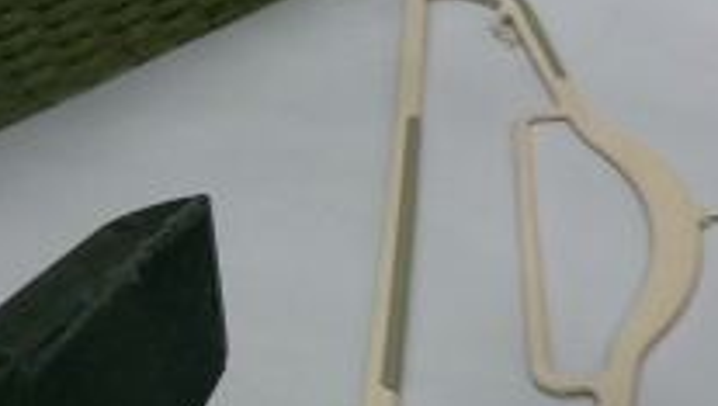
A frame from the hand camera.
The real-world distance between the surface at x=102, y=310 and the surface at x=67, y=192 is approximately 12.7 in.
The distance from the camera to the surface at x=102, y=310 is 2.9 in.
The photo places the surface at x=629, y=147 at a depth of 12.7 in.
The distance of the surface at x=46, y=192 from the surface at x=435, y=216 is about 7.3 in.
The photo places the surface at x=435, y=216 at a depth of 12.6 in.
